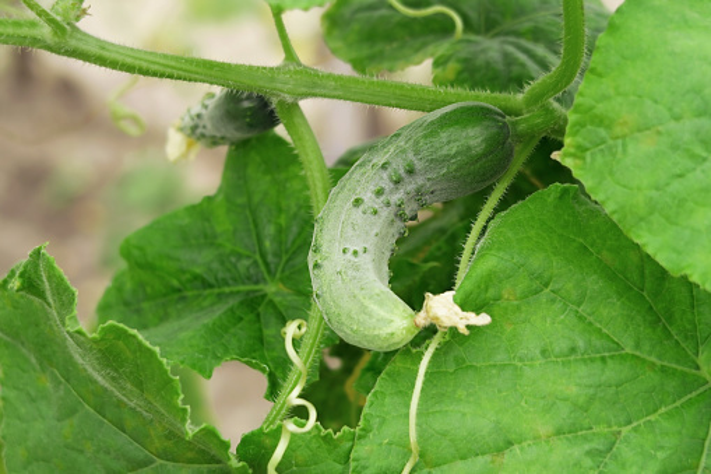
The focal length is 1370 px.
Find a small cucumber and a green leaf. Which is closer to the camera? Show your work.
Small cucumber: pixel (387, 209), depth ≈ 42.4 cm
Green leaf: pixel (224, 267), depth ≈ 53.2 cm
Compare the depths: 42.4 < 53.2
Closer to the camera: small cucumber
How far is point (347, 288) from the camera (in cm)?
40.4
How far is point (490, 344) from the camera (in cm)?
40.3
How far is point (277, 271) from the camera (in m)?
0.524
